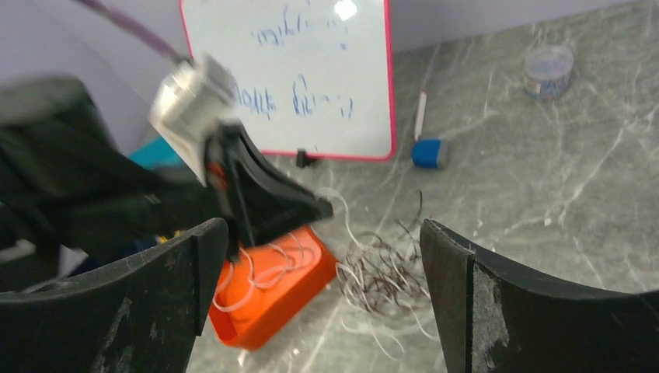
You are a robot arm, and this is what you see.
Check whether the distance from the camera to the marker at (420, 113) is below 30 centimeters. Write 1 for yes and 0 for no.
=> 0
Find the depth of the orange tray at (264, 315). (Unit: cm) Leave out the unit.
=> 44.0
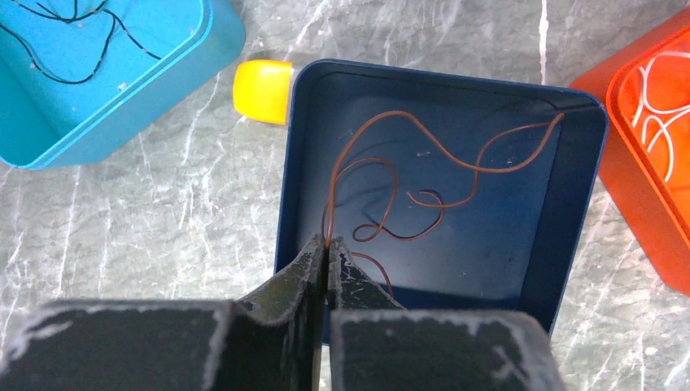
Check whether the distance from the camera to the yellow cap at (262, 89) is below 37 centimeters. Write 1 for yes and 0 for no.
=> 1
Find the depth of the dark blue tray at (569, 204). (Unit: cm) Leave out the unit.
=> 22.1
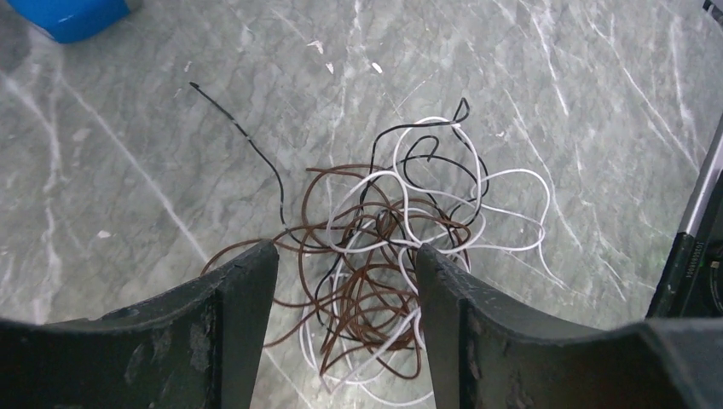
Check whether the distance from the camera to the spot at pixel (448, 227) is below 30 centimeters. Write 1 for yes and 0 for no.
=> 1
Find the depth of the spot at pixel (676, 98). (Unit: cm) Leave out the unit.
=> 31.8
